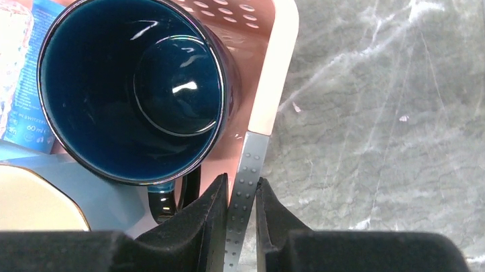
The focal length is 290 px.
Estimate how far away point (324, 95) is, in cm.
21.1
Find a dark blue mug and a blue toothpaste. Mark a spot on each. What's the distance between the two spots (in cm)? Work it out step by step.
Dark blue mug: pixel (138, 80), depth ~ 19.4 cm
Blue toothpaste: pixel (27, 130), depth ~ 18.9 cm
Gap in the image plane ~ 7.9 cm
Depth gap = 19.4 - 18.9 = 0.5 cm
Straight-line distance = sqrt(gap in the image plane**2 + depth gap**2) = sqrt(7.9**2 + 0.5**2) = 7.9 cm
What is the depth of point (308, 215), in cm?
22.5
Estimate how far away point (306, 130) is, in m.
0.216
